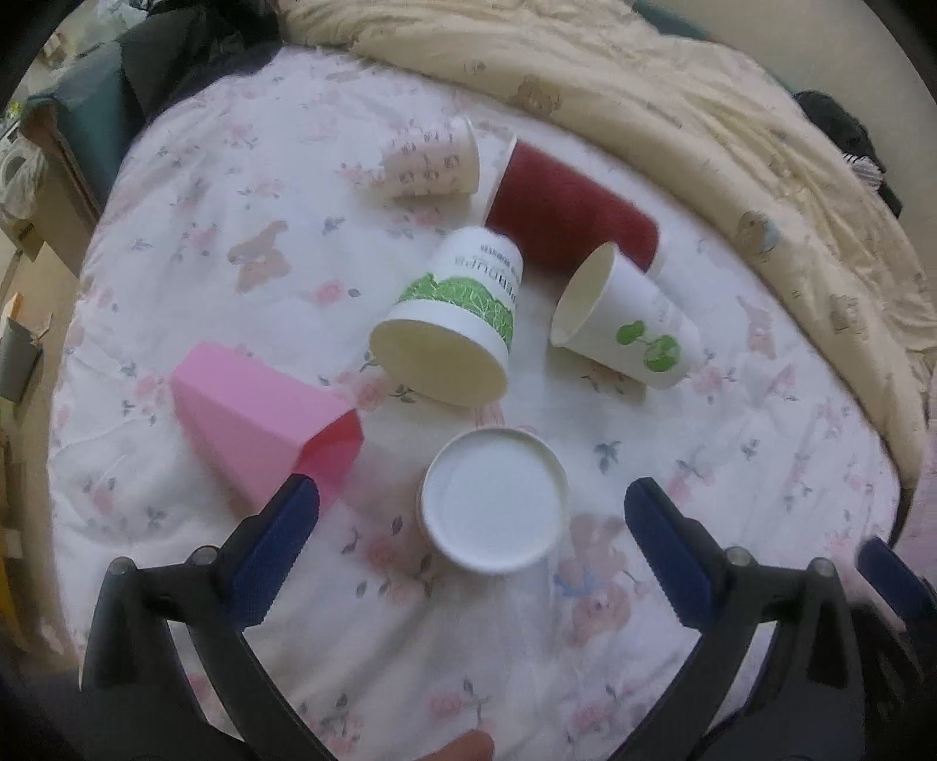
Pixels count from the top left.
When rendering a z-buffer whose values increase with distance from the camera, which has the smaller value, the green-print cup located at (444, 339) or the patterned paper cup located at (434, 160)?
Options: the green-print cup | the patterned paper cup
the green-print cup
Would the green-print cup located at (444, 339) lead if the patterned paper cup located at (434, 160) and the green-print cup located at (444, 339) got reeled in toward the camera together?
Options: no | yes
yes
